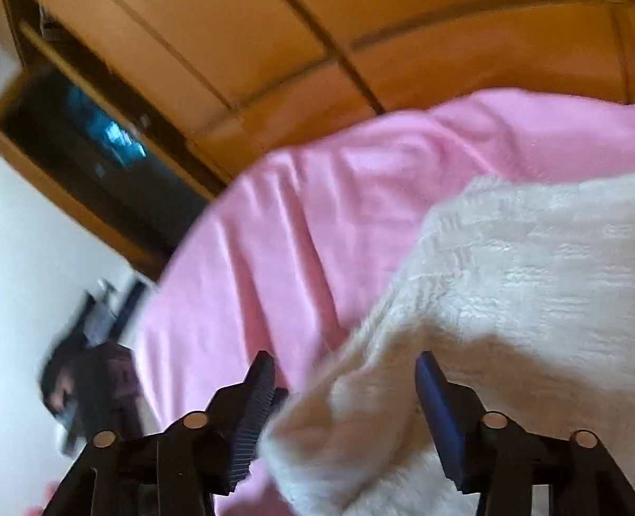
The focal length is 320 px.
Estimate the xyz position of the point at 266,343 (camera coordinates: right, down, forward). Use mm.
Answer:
(-58, 94, 346)

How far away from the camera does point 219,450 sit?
0.222 feet

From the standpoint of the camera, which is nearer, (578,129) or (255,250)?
(578,129)

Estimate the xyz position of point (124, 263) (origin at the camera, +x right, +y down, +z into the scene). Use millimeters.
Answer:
(-1556, 21, 2263)

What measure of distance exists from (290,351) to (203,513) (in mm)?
276

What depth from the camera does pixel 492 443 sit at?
6.0cm

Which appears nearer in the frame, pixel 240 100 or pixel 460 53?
pixel 460 53

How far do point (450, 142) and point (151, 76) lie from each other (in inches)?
32.77

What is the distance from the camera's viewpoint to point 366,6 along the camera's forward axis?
31.4 centimetres

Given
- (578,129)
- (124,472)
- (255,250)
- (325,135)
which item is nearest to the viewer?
(124,472)

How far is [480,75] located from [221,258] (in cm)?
47.0

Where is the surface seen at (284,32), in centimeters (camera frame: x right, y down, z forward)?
(-6.1, -35.9, 42.2)

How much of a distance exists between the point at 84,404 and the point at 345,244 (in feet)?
0.957

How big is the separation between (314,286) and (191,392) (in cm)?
22.1

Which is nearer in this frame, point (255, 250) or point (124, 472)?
point (124, 472)

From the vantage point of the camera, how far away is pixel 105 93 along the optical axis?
0.898 metres

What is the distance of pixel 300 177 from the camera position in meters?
0.505

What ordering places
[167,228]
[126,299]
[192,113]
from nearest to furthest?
[192,113] → [126,299] → [167,228]

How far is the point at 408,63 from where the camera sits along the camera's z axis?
1.194 feet

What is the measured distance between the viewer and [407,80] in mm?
391

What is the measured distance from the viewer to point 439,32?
11.60 inches

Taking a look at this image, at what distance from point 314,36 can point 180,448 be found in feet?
1.669

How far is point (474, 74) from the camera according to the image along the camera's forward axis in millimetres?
318
